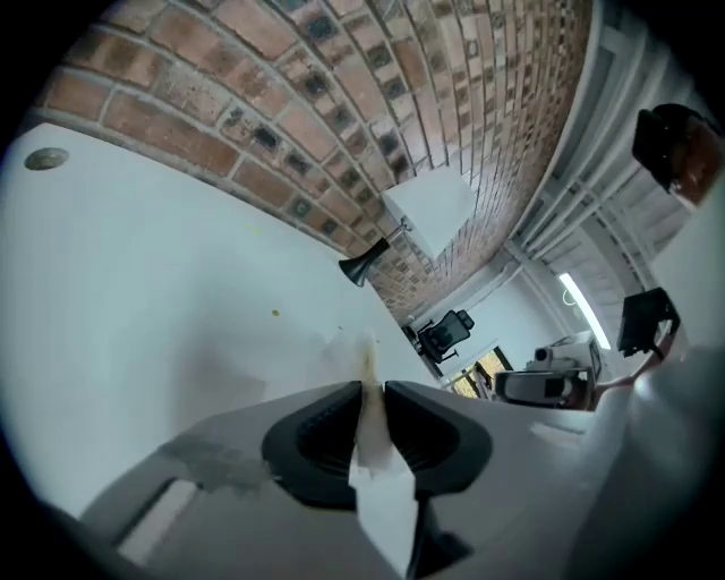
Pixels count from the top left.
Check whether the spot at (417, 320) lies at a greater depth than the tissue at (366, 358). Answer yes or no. yes
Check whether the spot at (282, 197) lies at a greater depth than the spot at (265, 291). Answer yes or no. yes
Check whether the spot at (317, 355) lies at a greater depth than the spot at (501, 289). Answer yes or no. no
